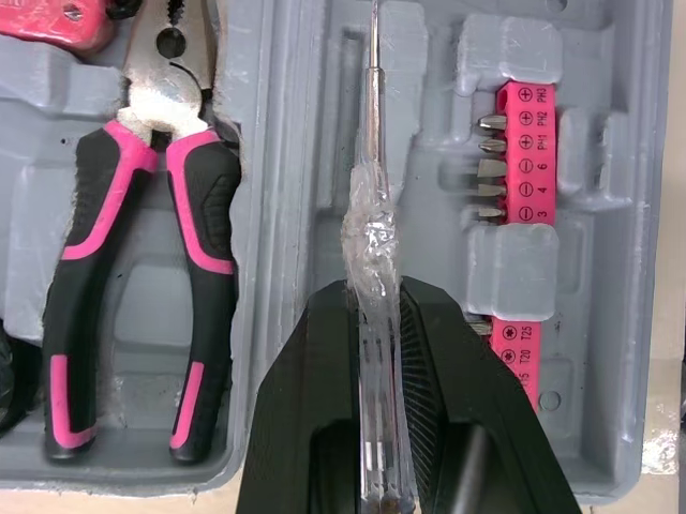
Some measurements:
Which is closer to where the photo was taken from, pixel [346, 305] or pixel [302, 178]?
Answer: Pixel [346, 305]
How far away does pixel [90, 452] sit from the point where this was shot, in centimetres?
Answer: 13.3 cm
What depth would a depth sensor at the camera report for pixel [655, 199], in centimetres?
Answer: 13.5 cm
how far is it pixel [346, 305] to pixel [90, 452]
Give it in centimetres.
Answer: 10.9 cm
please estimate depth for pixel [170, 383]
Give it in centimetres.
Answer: 13.9 cm
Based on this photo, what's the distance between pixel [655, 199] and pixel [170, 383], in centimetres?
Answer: 16.9 cm
